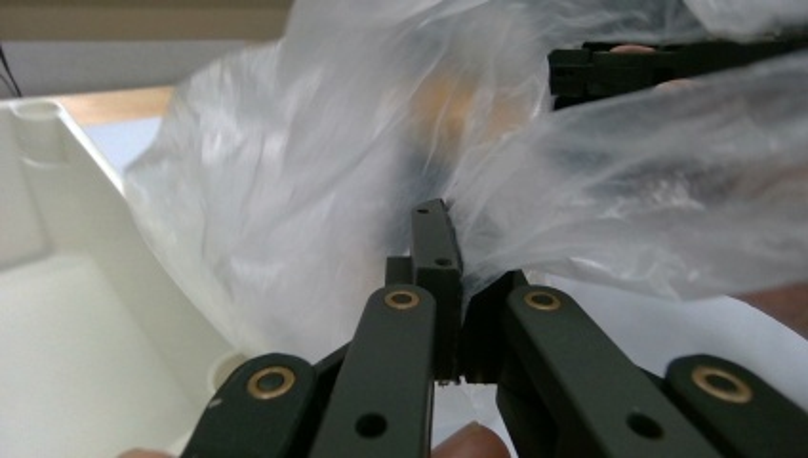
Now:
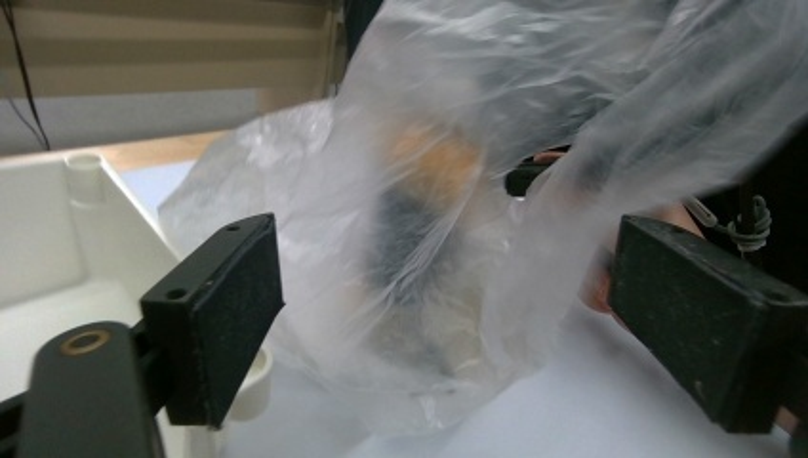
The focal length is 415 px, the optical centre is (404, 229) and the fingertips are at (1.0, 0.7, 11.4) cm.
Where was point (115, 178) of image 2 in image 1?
[76, 132]
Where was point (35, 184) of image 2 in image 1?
out of view
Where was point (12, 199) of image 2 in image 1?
out of view
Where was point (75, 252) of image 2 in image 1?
[34, 220]
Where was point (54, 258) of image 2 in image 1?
[12, 226]
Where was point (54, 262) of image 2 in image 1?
[12, 230]
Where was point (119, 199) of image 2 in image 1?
[82, 157]
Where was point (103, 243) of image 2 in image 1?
[68, 210]
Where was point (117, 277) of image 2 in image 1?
[86, 251]
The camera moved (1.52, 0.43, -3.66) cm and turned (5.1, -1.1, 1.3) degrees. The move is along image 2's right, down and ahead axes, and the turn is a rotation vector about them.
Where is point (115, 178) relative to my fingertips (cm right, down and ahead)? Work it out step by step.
Same point in image 1: (76, 132)
Lens distortion: small
Corrected for the turn = (76, 132) rotated by (-5.1, 1.1, -1.3) degrees = (92, 178)
Disparity in x = 92 - 115 = -23 px
Pixels from centre = 92 - 404 = -312 px
Depth = (focal length * move right - pixels from centre * move ahead) / disparity = (415 * 1.52 - (-312) * (-3.66)) / (-23) = (630.8 - 1141.92) / (-23) = -511.12 / (-23) = 22.2 cm
Right of the camera ≈ -15.7 cm
Down from the camera ≈ -2.7 cm
Offset = (right, down, depth) - fingertips = (-15.7, -2.7, 22.2) - (1.0, 0.7, 11.4) = (-16.7, -3.4, 10.8) cm
Between the fingers? no
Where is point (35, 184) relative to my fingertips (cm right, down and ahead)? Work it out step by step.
Same point in image 1: out of view, so can't triangulate
Depth by eye ≈ 22.5 cm
Right of the camera ≈ -20.2 cm
Down from the camera ≈ -2.5 cm
Offset = (right, down, depth) - fingertips = (-20.2, -2.5, 22.5) - (1.0, 0.7, 11.4) = (-21.2, -3.2, 11.1) cm
Between the fingers? no
